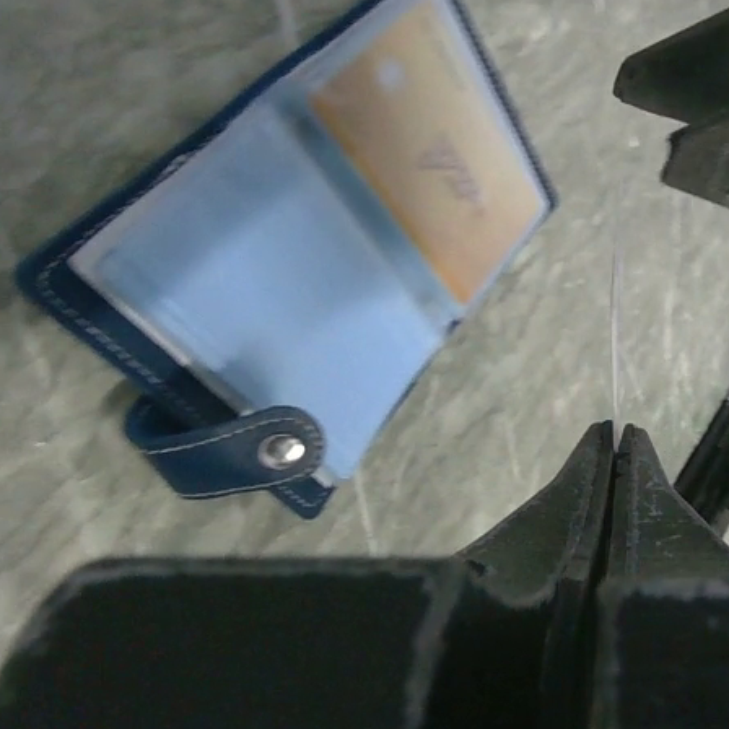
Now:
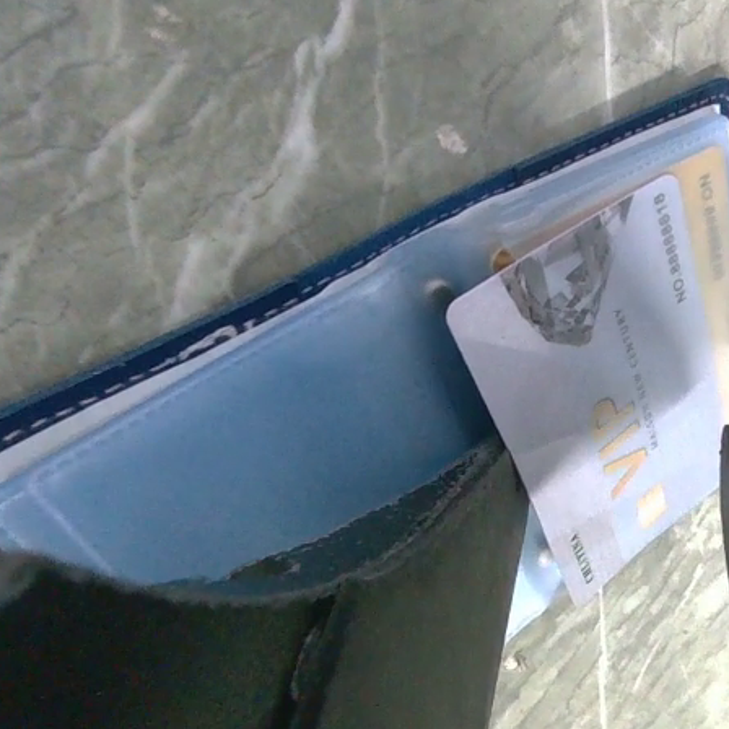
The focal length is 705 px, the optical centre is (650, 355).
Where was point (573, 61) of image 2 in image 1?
out of view
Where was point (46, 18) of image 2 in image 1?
out of view
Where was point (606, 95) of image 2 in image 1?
out of view
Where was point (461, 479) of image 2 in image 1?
on the gripper
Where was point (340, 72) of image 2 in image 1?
out of view
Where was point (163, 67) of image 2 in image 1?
out of view
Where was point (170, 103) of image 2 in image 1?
out of view
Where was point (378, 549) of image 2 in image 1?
on the gripper
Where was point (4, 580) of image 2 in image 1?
on the gripper
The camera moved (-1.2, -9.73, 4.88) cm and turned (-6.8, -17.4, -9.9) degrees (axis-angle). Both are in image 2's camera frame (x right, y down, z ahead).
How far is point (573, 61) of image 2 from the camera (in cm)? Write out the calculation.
Same point in image 1: out of view, so can't triangulate
Depth by eye ≈ 13.1 cm
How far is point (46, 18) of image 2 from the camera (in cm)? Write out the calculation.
Same point in image 1: out of view, so can't triangulate
Depth by eye ≈ 8.4 cm
